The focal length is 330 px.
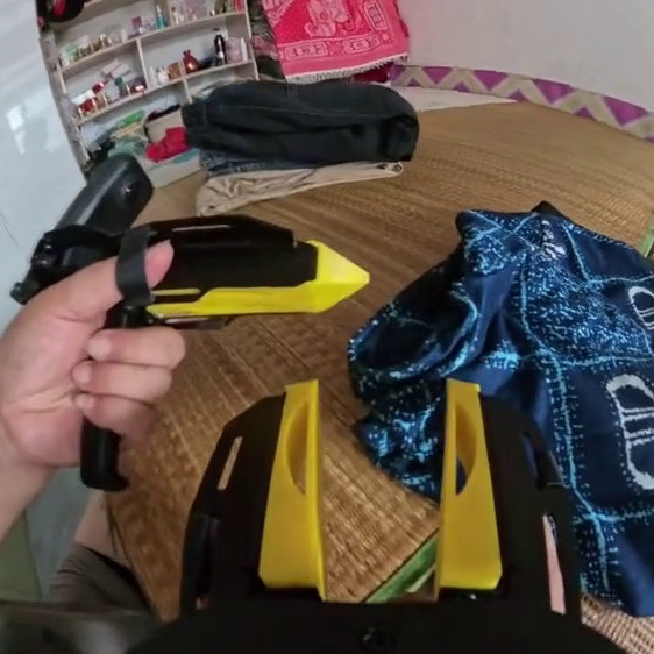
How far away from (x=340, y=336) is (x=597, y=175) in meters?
1.03

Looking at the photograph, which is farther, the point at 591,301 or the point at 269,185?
the point at 269,185

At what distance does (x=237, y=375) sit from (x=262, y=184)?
0.55 meters

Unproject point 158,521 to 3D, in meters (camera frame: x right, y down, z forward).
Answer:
(-0.196, 0.201, 0.303)

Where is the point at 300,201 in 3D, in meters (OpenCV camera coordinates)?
(-0.067, -0.290, 0.755)

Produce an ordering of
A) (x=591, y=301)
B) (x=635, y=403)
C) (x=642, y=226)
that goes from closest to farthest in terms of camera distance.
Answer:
1. (x=635, y=403)
2. (x=591, y=301)
3. (x=642, y=226)

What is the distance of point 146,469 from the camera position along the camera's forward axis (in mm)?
351

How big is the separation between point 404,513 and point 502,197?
70.7 cm

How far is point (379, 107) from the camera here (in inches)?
27.37

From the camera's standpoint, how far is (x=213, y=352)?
0.45 metres

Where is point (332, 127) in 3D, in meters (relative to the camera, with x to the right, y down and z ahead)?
(-0.005, -0.449, 0.688)

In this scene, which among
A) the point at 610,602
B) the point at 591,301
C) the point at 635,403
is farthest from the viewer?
the point at 591,301

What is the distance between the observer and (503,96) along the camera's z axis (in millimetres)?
1856

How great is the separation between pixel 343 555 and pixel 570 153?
140.1cm

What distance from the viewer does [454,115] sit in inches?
53.55

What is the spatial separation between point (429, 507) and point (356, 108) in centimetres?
80.1

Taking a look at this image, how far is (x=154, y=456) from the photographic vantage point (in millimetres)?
359

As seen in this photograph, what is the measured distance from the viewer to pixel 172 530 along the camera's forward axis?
0.29 metres

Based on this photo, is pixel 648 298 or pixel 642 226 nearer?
pixel 648 298

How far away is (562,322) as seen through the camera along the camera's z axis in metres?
0.32

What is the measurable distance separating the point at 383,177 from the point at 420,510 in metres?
0.76

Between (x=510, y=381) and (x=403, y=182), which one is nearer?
(x=510, y=381)

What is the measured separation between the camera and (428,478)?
0.27m
